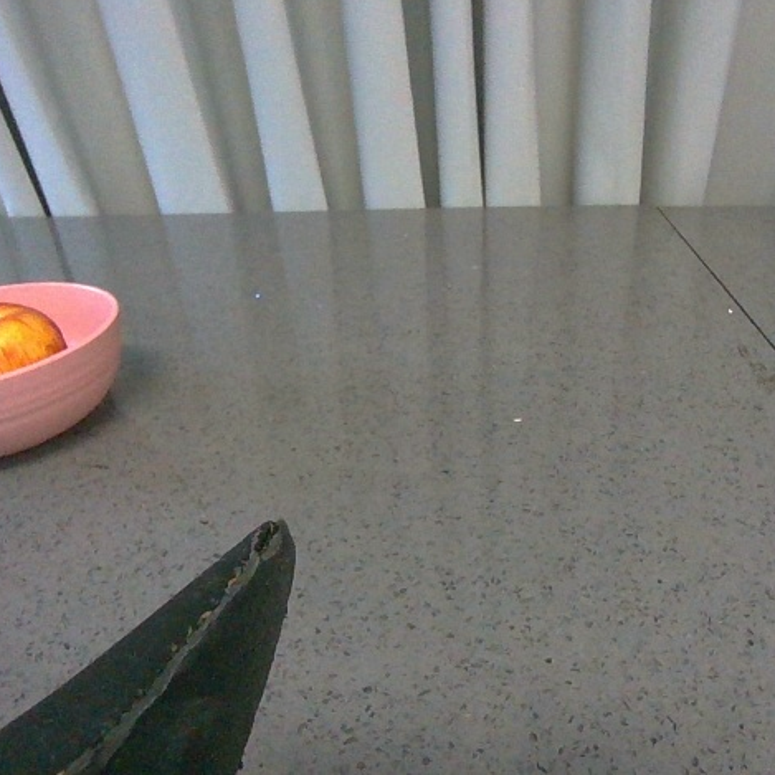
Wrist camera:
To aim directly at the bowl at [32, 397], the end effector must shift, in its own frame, down.
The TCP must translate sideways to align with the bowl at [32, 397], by 21.4 cm left.
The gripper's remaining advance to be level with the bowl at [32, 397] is 17.7 cm.
